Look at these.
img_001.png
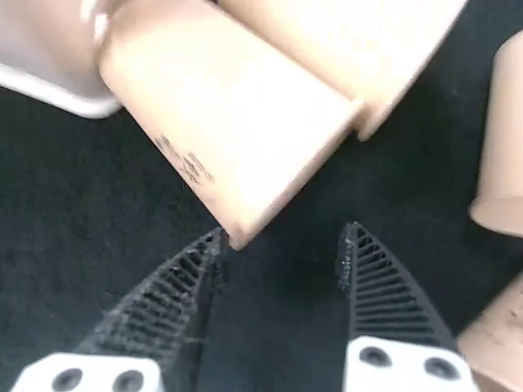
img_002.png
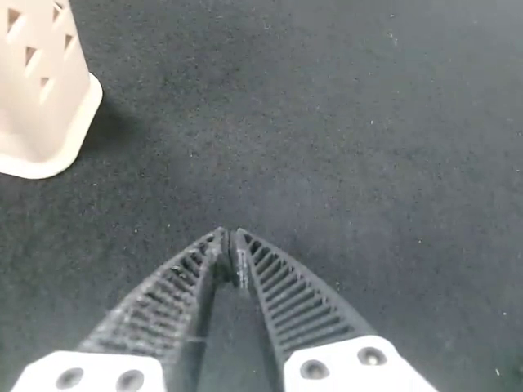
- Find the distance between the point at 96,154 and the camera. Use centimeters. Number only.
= 19.7
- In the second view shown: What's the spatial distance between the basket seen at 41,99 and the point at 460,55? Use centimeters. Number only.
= 27.6
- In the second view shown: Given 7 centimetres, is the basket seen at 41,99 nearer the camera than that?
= No
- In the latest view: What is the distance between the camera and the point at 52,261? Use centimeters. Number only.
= 16.9
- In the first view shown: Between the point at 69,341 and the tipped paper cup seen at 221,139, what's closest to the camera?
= tipped paper cup seen at 221,139
